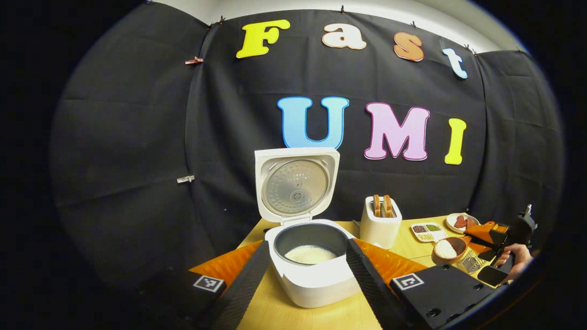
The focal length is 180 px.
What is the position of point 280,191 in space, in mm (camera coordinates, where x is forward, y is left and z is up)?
(476, 37, -85)

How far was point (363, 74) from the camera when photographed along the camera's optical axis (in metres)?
0.69

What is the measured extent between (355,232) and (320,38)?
110.4 cm

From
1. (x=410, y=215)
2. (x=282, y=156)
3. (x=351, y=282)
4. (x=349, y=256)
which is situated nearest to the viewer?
(x=349, y=256)

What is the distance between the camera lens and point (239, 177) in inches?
33.94

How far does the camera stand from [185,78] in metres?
0.69

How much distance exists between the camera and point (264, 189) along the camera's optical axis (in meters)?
0.45

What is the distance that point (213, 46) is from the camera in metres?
0.71

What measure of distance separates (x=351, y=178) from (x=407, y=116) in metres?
0.45

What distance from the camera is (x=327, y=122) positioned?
2.518 ft

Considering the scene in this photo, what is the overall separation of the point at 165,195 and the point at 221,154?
0.38 metres

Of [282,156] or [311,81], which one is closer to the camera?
[282,156]

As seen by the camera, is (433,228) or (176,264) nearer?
(433,228)

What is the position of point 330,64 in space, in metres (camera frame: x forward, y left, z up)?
(0.703, -0.172, 0.561)

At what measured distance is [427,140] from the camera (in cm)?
68.3

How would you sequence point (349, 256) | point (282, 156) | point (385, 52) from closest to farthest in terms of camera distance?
point (349, 256)
point (282, 156)
point (385, 52)

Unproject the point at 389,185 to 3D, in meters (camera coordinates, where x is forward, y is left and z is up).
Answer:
(0.771, -0.480, -0.118)

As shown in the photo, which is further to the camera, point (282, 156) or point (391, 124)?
point (391, 124)

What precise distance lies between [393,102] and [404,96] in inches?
3.05

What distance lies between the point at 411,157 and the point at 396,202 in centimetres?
27.9

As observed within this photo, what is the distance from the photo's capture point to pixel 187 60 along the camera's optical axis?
25.58 inches

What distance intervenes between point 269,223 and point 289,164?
47.4 cm

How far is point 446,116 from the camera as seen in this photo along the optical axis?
0.62 m
